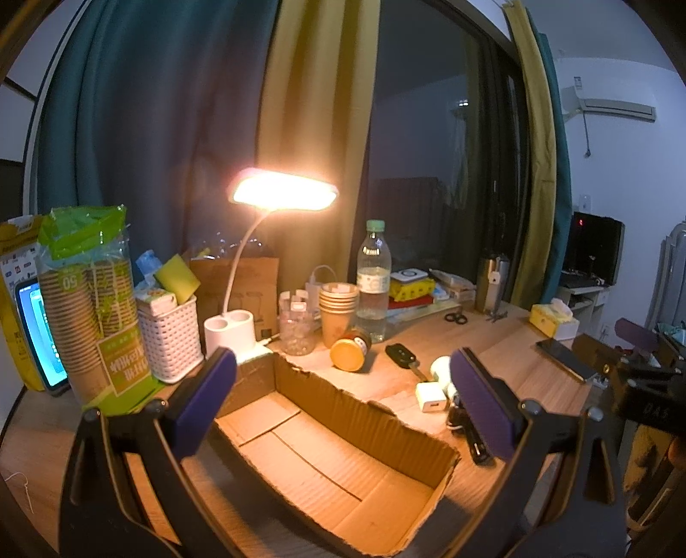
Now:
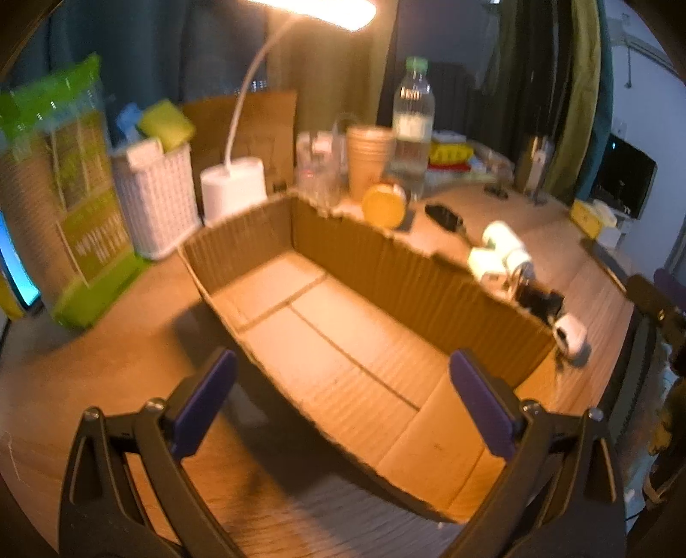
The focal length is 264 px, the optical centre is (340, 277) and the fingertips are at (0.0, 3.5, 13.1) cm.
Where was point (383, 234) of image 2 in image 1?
[336, 386]
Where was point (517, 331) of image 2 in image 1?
[429, 449]
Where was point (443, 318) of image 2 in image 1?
[378, 442]
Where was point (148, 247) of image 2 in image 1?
[162, 374]
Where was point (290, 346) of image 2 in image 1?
[273, 459]
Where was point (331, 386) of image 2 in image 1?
[300, 486]
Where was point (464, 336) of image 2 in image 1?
[394, 453]
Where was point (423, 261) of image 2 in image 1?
[362, 405]
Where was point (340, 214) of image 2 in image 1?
[308, 370]
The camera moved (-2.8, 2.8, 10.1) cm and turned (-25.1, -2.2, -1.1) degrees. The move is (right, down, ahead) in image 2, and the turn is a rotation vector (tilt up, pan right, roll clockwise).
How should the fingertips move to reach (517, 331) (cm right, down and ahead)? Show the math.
In image 1: (429, 449)
Lens distortion: too large to triangulate
Depth by eye ≈ 14.3 cm
Right of the camera ≈ 11.7 cm
Down from the camera ≈ 3.5 cm
From the fingertips = (right, down, depth) - fingertips = (11.7, 3.5, 14.3) - (0.0, 3.5, 13.1) = (11.7, 0.0, 1.2) cm
Would closing now pinch that exact spot? no
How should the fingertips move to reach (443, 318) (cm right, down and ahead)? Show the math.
In image 1: (378, 442)
Lens distortion: noticeable, but triangulation still works here
With the camera's turn undone = (378, 442) rotated by (25.1, 2.2, 1.1) degrees = (380, 310)
Shift in x = 380 - 443 = -63 px
Pixels from centre = 380 - 340 = 40 px
Depth = (focal length · move right - pixels from centre · move ahead) / shift = (264 · (-2.8) - 40 · 10.1) / (-63) = (-739.2 - 404) / (-63) = -1143.2 / (-63) = 18.1 cm
Right of the camera ≈ 7.5 cm
Down from the camera ≈ 3.0 cm
From the fingertips = (right, down, depth) - fingertips = (7.5, 3.0, 18.1) - (0.0, 3.5, 13.1) = (7.5, -0.5, 5.0) cm
Would closing now pinch that exact spot? no
